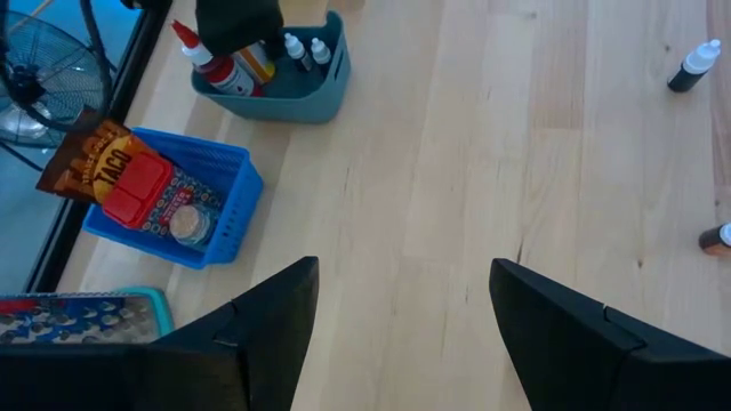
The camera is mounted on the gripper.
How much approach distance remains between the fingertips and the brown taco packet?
21.7 centimeters
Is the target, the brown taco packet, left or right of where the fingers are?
Left
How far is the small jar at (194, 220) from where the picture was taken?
32.0 centimeters
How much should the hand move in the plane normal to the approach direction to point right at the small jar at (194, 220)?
Left 16.2 centimeters, then down 6.4 centimeters
